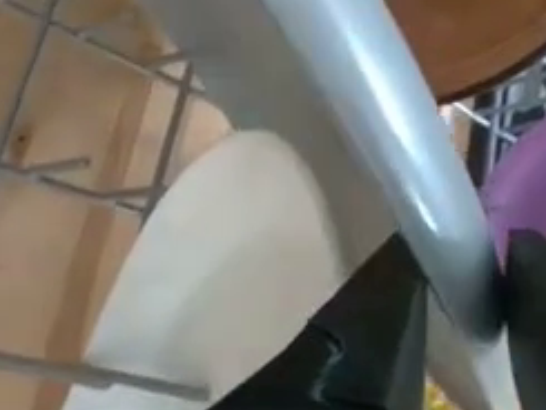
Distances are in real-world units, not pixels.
Q1. need distance the point at (43, 257) to the point at (502, 402)
A1. 25.2 cm

Q2. What distance separates the point at (105, 59) from the camera?
A2. 34.9 cm

Q3. Of the two, the point at (433, 88) and the point at (502, 402), which one is farther back?
A3. the point at (433, 88)

Q4. Please identify which of the point at (491, 114) and the point at (36, 406) is nearest the camera.
A4. the point at (36, 406)

